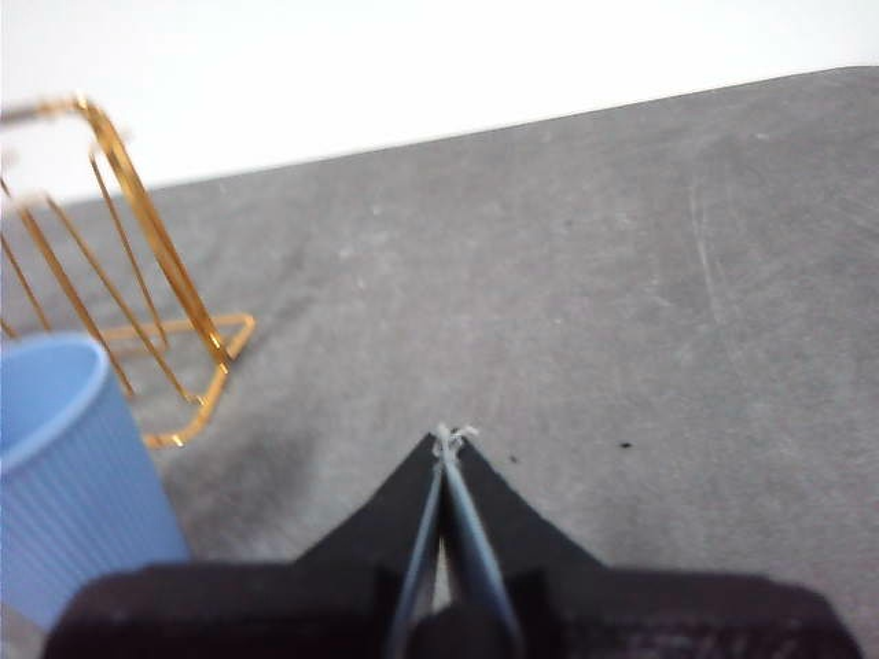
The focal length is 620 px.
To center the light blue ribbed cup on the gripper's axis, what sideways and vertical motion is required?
It needs 12.8 centimetres left and 6.8 centimetres down.
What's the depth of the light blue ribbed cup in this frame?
It's roughly 21.9 centimetres from the lens.
